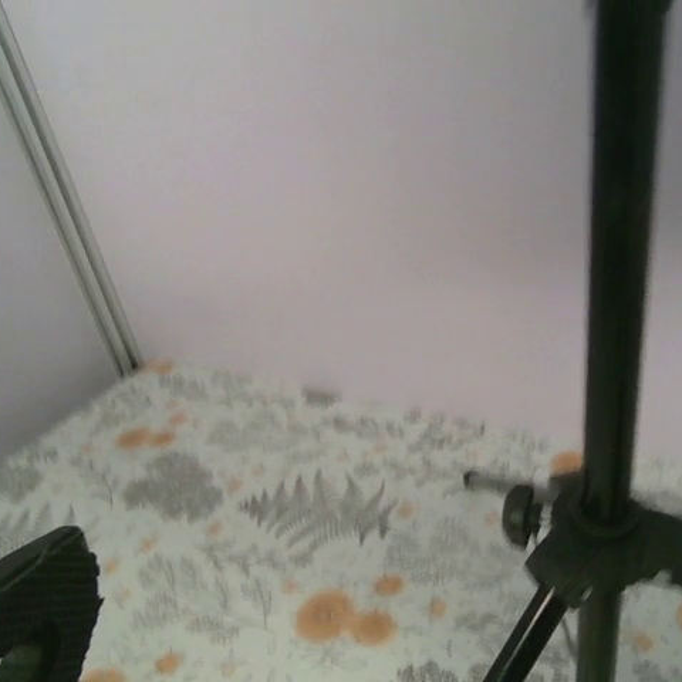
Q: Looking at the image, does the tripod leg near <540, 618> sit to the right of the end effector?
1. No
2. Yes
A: 2
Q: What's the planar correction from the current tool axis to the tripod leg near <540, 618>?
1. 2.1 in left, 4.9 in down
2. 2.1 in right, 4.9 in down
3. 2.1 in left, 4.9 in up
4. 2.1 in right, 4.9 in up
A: 2
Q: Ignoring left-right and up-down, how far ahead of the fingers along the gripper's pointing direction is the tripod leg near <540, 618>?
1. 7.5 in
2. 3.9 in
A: 2
